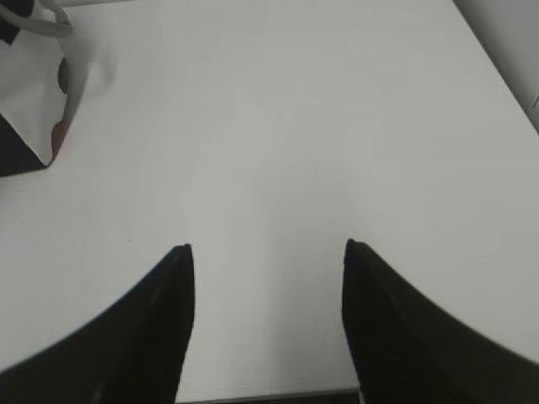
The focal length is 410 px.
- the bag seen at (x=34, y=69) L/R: left
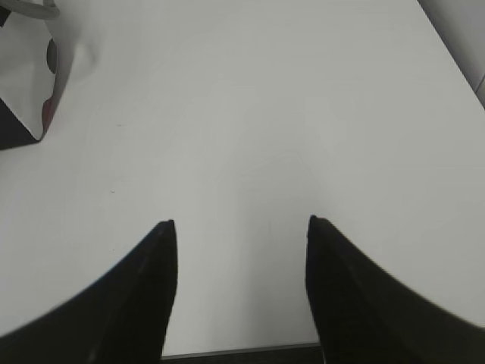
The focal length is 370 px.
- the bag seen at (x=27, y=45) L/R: left
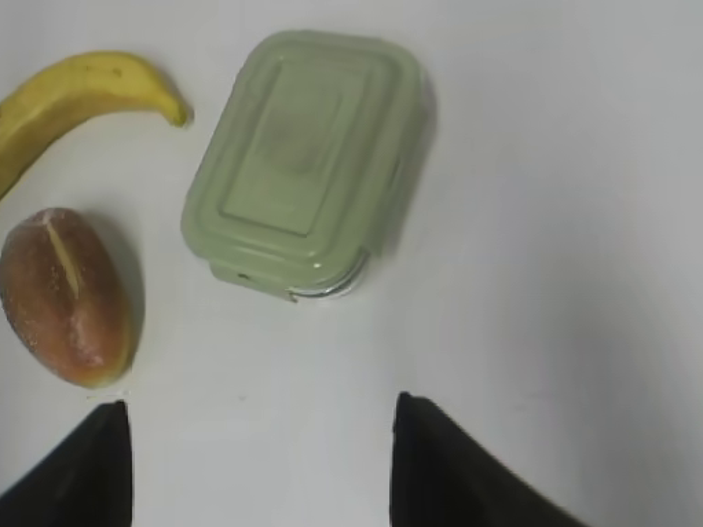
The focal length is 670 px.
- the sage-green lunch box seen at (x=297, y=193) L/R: right
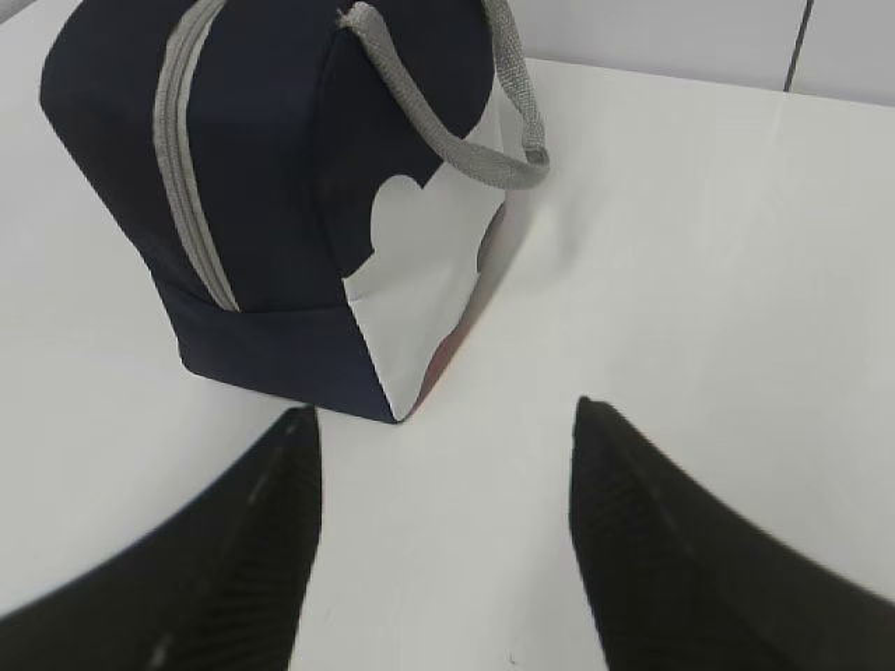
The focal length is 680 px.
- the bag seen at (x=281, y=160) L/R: left
